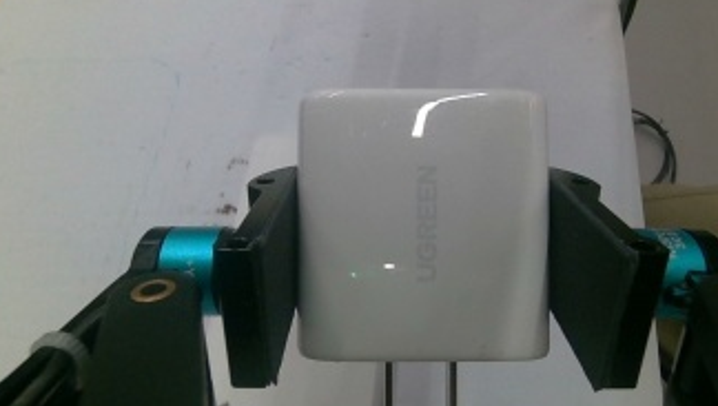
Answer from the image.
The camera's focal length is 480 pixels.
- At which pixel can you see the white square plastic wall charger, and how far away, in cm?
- column 422, row 225, 9 cm
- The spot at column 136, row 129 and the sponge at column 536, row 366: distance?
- Sponge not visible
